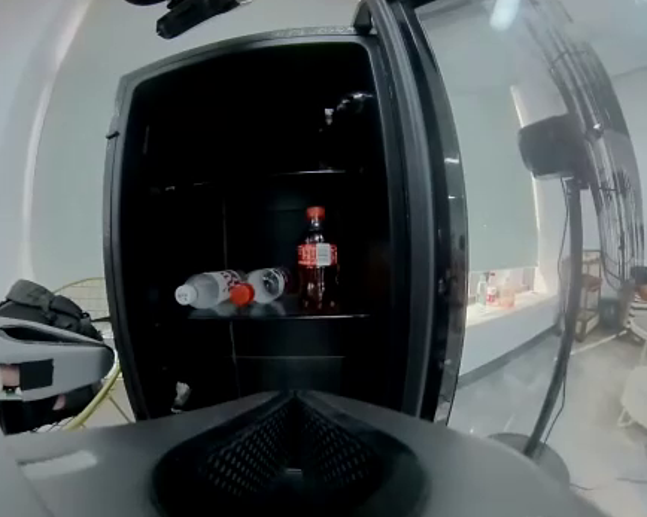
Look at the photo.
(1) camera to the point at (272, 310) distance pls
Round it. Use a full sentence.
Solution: Along the camera's viewing axis, the point at (272, 310) is 32 cm out.
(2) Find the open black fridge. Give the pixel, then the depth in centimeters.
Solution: (130, 207), 24 cm
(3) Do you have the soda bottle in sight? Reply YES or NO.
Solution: YES
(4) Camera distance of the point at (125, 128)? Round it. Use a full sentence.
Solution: The picture puts the point at (125, 128) at a depth of 22 cm.
